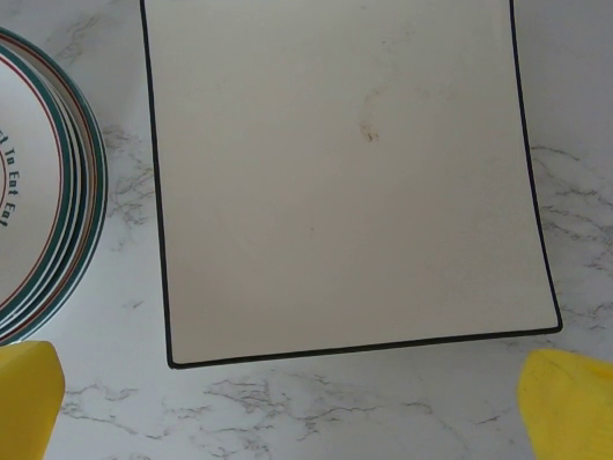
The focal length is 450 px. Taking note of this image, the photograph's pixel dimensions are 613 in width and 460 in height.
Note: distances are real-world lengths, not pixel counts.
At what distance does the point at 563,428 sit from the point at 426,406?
0.197 metres

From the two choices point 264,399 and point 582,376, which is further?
point 264,399

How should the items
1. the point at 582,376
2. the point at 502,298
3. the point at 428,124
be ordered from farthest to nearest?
the point at 428,124 > the point at 502,298 > the point at 582,376

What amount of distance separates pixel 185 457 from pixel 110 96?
0.224 meters

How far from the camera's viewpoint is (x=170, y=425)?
26.2 cm

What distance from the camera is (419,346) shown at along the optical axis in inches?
10.59

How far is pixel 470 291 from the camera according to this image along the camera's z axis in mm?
264

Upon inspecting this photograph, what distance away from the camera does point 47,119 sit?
0.236 m

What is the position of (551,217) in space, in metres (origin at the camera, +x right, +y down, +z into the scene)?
(0.147, -0.007, 0.277)

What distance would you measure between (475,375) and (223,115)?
0.216 m

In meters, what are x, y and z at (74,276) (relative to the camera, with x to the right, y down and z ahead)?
(-0.125, 0.025, 0.238)

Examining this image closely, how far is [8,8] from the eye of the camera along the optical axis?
28.1cm

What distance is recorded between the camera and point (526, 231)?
26.9 cm

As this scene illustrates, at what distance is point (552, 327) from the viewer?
251mm

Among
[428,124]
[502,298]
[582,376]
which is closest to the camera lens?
[582,376]

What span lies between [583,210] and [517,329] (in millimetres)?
88

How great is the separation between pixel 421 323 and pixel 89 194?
198 mm

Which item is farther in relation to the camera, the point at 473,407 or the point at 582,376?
the point at 473,407

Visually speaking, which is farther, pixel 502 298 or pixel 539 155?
pixel 539 155

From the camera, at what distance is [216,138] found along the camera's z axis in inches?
10.76

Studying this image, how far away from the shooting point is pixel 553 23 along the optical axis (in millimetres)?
287

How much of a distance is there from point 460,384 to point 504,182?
0.122 m

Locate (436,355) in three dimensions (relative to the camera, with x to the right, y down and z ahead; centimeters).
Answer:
(7.6, 7.4, 26.9)
